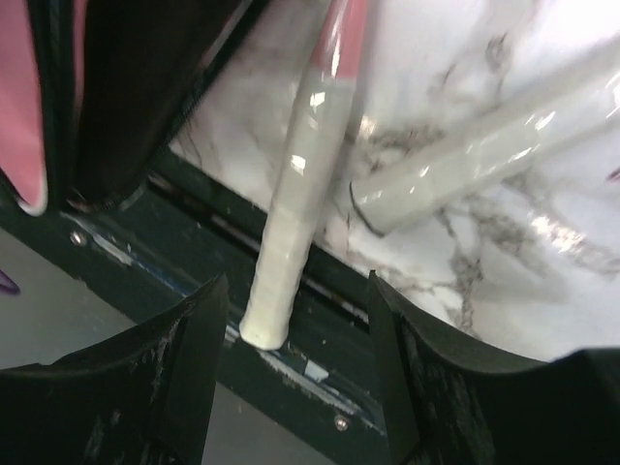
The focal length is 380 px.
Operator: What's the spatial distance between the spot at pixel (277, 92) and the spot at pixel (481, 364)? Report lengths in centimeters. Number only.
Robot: 16.4
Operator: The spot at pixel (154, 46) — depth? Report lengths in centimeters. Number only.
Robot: 14.4
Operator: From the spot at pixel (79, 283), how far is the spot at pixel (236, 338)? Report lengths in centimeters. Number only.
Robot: 15.1
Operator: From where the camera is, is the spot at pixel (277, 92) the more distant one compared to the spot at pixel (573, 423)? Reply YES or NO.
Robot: YES.
